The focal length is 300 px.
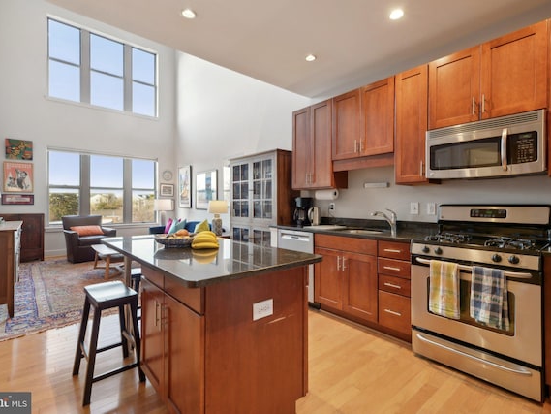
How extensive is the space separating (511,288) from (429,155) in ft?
3.92

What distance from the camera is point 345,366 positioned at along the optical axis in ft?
7.20

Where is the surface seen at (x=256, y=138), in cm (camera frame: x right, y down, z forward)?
(-35, -123, 527)

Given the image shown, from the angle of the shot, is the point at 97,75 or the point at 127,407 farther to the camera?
the point at 97,75

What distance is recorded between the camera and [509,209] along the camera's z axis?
2345 mm

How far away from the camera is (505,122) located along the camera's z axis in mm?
2162

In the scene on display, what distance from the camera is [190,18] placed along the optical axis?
2.39 meters

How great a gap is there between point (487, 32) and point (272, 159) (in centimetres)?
250

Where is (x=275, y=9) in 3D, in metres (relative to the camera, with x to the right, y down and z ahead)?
(0.00, -1.52, 2.27)

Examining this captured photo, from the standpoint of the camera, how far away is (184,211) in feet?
25.6

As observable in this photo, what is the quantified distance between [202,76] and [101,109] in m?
2.58

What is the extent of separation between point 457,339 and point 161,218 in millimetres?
7240

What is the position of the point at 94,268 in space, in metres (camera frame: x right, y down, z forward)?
(-3.16, 1.06, 5.13)

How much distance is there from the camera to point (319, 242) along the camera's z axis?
3198 millimetres

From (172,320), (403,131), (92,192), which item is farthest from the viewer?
(92,192)

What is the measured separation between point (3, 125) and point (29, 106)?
0.63m

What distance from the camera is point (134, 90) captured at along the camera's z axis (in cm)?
768

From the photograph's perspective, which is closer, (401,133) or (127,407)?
(127,407)

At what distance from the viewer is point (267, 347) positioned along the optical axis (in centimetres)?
151

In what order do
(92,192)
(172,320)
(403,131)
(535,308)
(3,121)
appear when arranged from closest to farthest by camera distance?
(172,320) → (535,308) → (403,131) → (3,121) → (92,192)

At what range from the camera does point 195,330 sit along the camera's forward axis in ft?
4.38

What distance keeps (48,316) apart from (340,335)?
2977 millimetres

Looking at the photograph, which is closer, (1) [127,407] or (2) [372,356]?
(1) [127,407]
